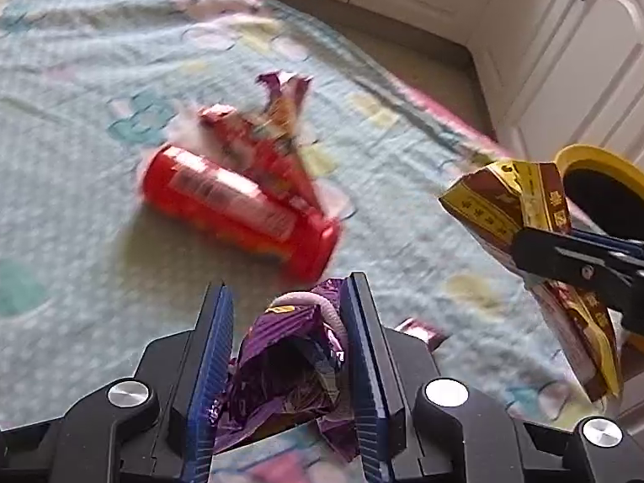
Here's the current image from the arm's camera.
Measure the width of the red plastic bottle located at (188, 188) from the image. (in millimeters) 28 millimeters
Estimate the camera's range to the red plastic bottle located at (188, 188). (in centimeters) 22.4 centimeters
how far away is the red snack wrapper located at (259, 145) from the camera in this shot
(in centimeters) 25.0 centimeters
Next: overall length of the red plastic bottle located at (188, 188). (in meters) 0.090 meters
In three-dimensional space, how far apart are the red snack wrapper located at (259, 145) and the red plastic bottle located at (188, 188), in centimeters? 4.5 centimeters
